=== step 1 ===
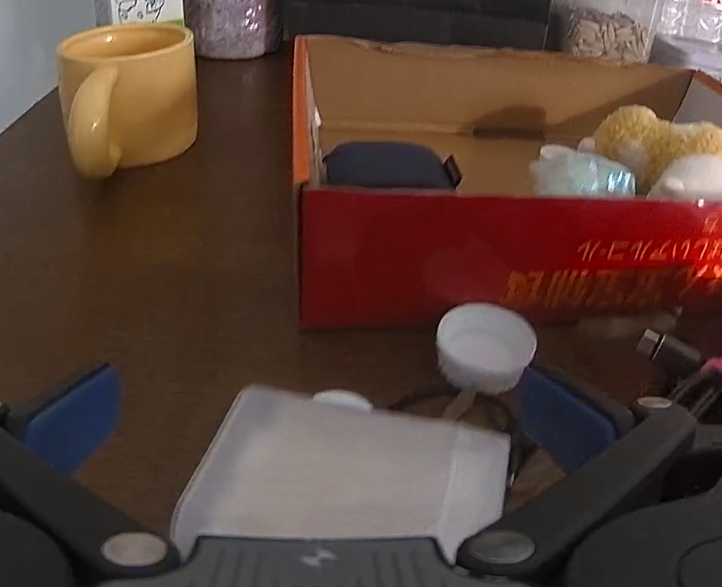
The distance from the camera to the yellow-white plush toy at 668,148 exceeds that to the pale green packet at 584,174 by 0.079 m.
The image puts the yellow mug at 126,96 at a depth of 0.350 m.
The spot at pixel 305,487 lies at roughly 0.160 m from the camera.
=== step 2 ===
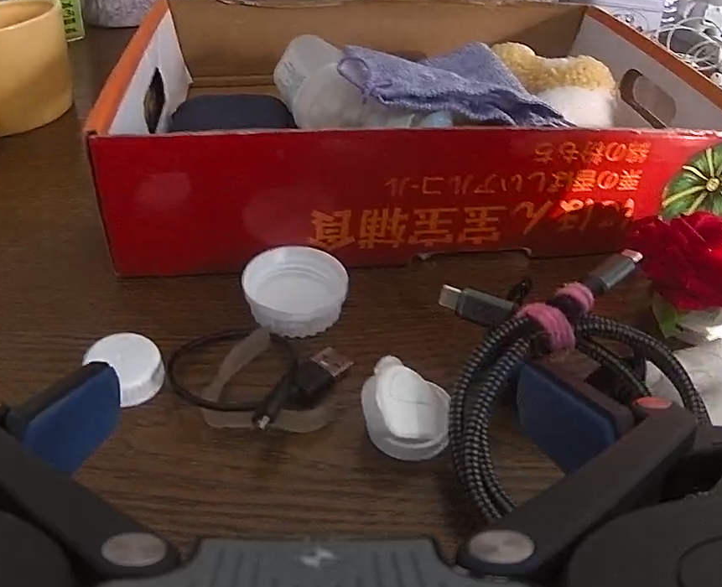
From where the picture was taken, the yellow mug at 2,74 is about 0.337 m away.
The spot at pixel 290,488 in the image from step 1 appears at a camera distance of 0.160 m.
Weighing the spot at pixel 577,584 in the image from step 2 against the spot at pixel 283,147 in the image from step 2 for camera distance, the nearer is the spot at pixel 577,584 in the image from step 2.
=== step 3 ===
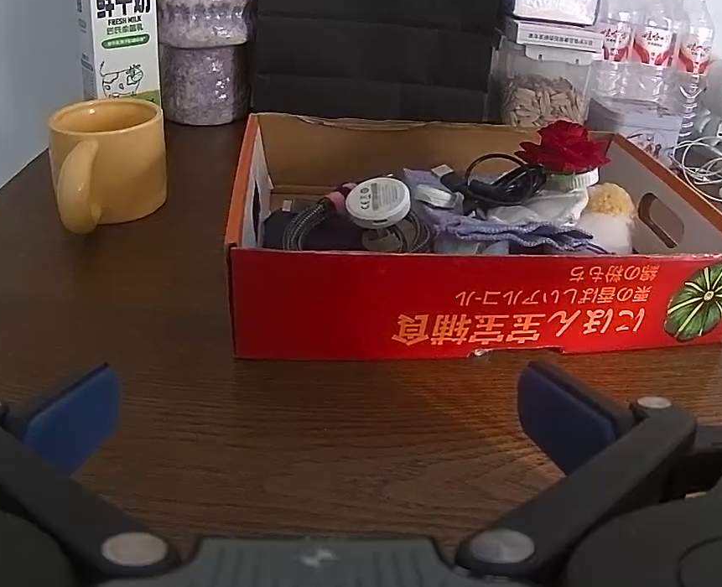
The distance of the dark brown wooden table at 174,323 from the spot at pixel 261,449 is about 0.115 m.
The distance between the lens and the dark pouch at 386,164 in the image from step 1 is 0.336 m.
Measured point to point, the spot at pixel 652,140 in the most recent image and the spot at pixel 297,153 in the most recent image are 0.422 m apart.
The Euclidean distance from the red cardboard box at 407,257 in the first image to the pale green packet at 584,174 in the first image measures 0.099 m.
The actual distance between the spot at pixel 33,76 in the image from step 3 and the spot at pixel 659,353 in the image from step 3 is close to 0.809 m.
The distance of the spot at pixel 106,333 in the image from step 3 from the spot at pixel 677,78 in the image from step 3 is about 0.722 m.
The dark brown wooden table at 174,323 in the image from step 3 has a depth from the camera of 0.364 m.
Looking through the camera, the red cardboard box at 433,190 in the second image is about 0.253 m away.
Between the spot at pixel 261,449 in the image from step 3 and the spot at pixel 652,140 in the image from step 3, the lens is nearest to the spot at pixel 261,449 in the image from step 3.
